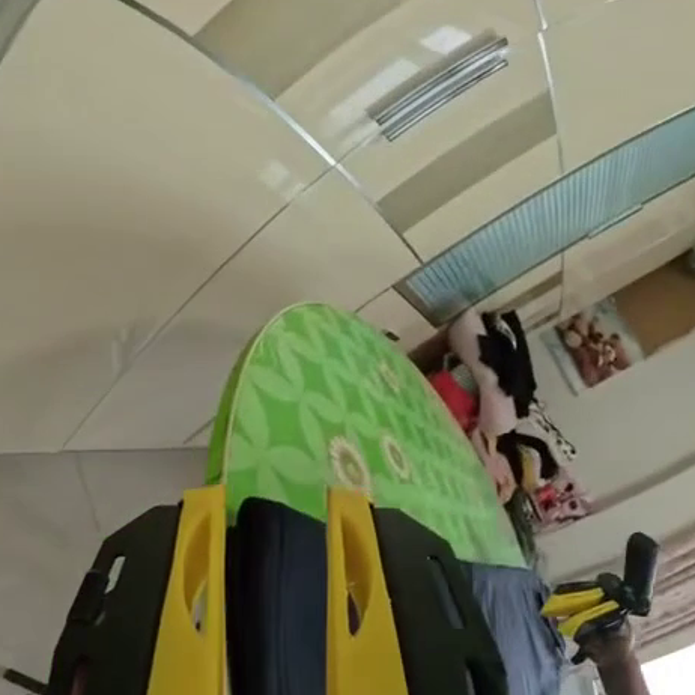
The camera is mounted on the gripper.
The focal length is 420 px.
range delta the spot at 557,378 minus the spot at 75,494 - 158 centimetres
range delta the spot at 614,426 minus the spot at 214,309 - 138 centimetres
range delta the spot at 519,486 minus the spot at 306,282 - 103 centimetres
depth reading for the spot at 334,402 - 46 centimetres
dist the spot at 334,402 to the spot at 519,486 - 185 centimetres
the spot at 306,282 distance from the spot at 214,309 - 21 centimetres
